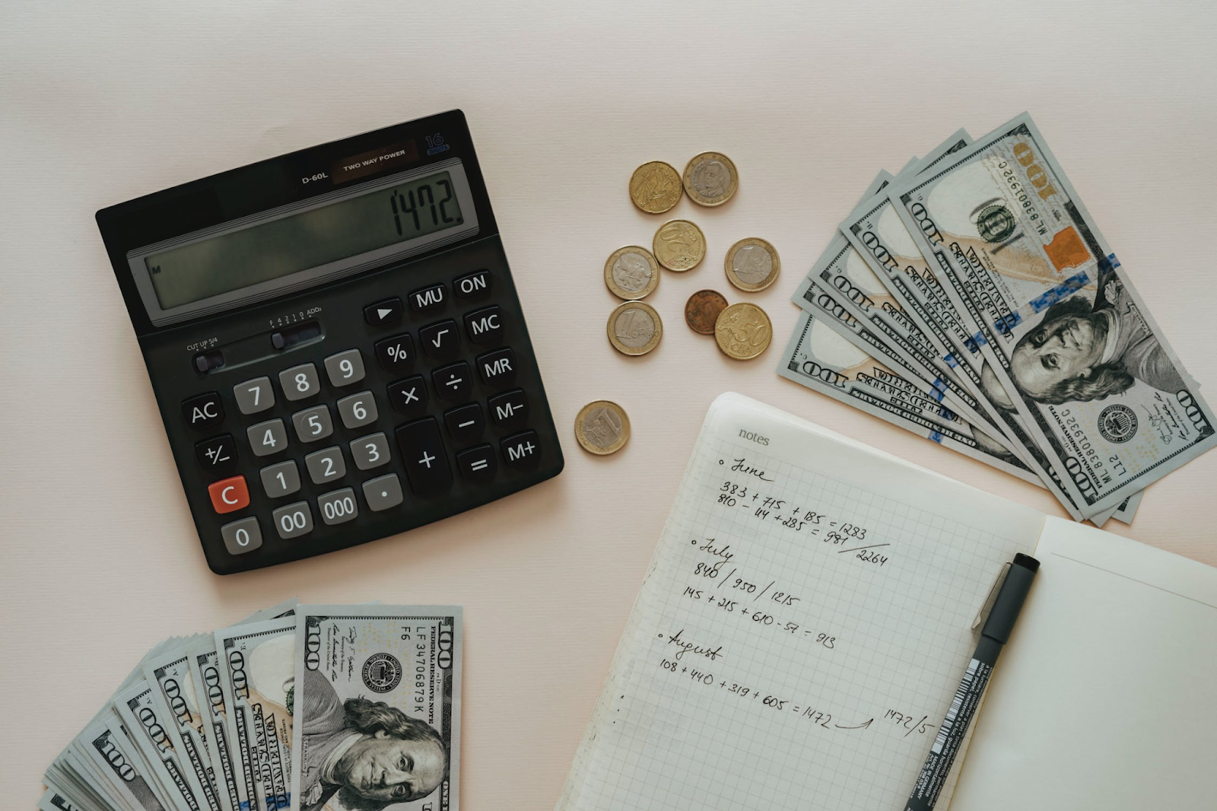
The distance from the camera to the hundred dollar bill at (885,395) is 15.3 inches.
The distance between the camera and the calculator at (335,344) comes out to 14.6 inches.
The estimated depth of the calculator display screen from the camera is 14.5 inches.
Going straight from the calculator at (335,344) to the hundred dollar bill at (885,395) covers 9.0 inches.
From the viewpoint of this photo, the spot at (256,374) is 14.6 inches away.
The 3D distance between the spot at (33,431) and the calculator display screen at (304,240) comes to 5.8 inches.
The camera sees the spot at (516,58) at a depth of 15.3 inches.
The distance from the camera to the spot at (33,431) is 15.5 inches.
